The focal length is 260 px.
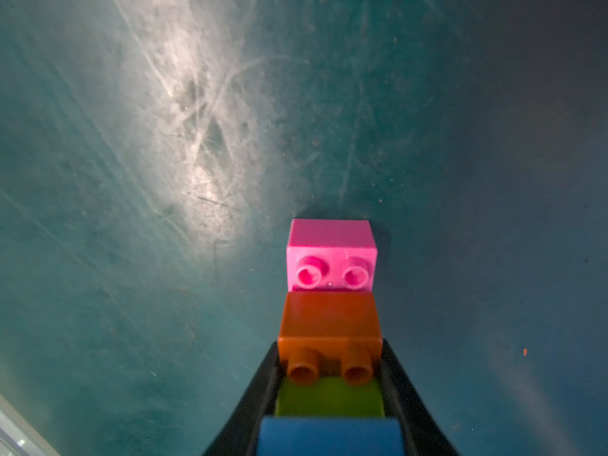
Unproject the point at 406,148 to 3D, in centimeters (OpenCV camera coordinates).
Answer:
(3.7, -2.7, 8.8)

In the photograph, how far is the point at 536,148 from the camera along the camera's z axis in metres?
0.085

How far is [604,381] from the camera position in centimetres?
14.2

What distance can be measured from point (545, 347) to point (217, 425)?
0.205 m

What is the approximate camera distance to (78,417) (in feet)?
0.592

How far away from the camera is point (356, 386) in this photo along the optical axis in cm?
7.5

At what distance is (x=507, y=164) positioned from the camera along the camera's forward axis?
8.9 centimetres

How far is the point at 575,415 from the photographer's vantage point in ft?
0.520

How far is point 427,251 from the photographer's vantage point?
0.107 m

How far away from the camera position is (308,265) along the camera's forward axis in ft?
0.276

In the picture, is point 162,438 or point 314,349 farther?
point 162,438

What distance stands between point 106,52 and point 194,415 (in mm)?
188

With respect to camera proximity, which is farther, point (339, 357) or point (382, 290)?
point (382, 290)

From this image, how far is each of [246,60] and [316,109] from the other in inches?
1.00

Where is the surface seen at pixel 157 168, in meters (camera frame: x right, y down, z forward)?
(-0.054, -0.021, 0.098)

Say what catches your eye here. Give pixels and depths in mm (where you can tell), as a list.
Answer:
- orange brick [328, 319]: 80 mm
- pink brick [330, 256]: 86 mm
- lime green brick [328, 397]
- blue brick [328, 436]: 56 mm

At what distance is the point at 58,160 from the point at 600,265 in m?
0.226

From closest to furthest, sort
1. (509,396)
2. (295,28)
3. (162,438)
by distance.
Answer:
(295,28)
(509,396)
(162,438)
